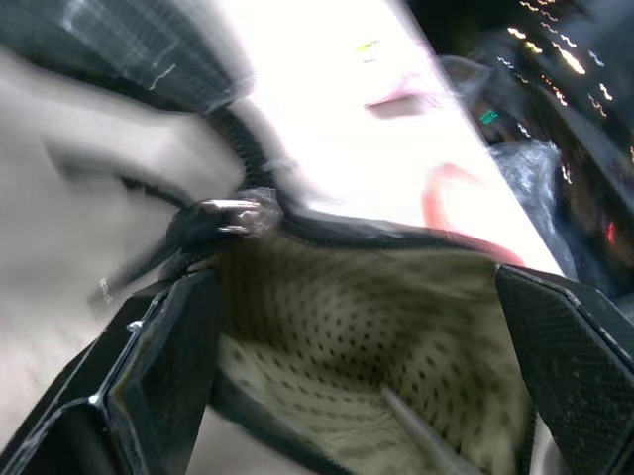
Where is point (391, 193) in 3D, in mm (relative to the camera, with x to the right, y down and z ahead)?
(65, -36, 319)

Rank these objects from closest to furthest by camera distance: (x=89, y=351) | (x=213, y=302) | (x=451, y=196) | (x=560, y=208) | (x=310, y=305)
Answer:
(x=89, y=351) < (x=213, y=302) < (x=310, y=305) < (x=451, y=196) < (x=560, y=208)

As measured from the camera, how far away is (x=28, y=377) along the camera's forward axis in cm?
12.7

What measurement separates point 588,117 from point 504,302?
0.903 m

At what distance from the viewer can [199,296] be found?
0.081 m

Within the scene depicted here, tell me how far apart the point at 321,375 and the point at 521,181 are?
761mm

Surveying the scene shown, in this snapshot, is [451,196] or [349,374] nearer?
[349,374]

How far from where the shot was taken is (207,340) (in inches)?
3.37

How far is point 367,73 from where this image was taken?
34.8cm

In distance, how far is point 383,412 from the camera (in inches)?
5.79

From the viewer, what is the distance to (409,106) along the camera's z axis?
426 mm

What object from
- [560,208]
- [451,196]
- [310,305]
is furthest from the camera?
[560,208]

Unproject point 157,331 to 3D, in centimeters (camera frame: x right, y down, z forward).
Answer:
(-2.6, 1.6, 6.5)

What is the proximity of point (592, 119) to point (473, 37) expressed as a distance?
12.34 inches

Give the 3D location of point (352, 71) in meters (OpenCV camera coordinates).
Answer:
(0.036, -0.152, 0.355)

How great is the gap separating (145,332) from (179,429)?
19 mm

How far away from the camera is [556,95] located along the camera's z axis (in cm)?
81.2

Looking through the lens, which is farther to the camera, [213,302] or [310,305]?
[310,305]

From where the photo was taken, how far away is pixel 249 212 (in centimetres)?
10.2

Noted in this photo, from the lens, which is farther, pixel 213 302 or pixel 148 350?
pixel 213 302

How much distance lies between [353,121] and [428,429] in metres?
0.266

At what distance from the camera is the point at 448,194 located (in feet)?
1.111
